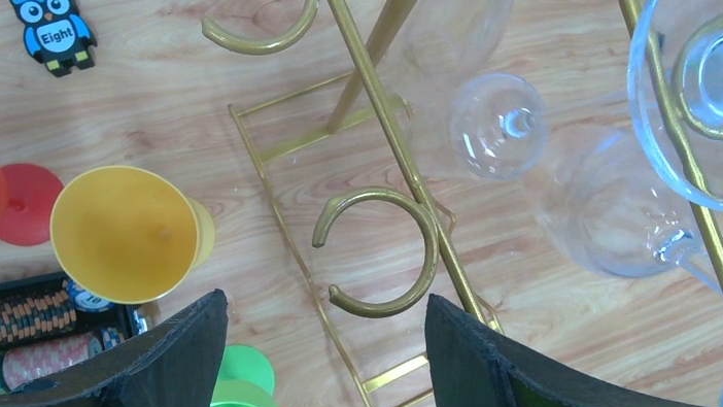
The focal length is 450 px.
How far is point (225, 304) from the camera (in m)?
0.150
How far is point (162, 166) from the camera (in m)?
0.421
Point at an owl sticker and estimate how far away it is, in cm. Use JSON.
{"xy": [58, 36], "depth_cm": 38.4}
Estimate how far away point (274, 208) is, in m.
0.432
